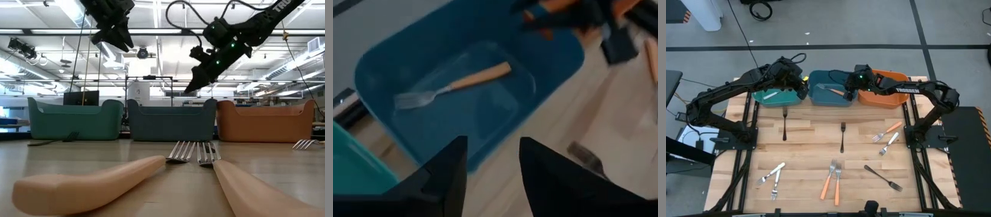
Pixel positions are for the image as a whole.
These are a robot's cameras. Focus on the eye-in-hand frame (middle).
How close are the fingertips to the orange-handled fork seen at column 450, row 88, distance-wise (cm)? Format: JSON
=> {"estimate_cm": 30}
